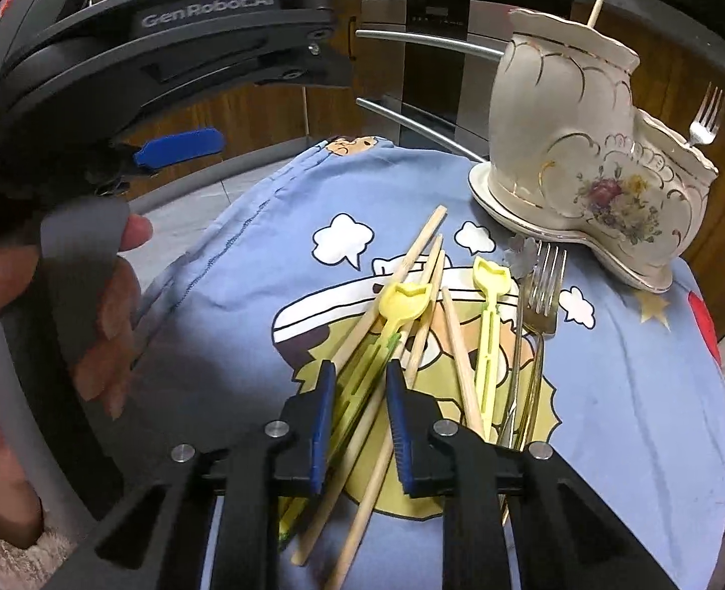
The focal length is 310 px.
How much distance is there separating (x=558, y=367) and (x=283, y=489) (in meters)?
0.14

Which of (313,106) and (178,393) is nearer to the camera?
(178,393)

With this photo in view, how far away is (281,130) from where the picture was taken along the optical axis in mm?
1183

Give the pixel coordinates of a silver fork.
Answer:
(707, 116)

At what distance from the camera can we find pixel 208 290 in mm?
158

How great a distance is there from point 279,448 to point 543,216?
190 mm

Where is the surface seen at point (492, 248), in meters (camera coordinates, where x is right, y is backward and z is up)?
(0.085, -0.189, 0.030)

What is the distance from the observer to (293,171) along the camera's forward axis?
9.02 inches

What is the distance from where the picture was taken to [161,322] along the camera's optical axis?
14.3 cm

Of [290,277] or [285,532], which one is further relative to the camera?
[290,277]

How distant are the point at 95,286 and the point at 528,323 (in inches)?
7.42

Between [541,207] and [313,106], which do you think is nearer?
[541,207]

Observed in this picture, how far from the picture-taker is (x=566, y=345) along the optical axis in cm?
14.2

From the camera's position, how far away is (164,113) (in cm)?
7.1

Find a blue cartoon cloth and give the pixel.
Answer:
(637,418)

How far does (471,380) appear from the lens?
12.7cm

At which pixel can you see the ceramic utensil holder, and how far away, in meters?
(593, 166), 0.124 meters

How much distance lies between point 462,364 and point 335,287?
0.08 metres

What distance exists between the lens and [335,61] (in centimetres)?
9.2

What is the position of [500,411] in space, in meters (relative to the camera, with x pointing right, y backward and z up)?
(0.061, -0.121, -0.051)
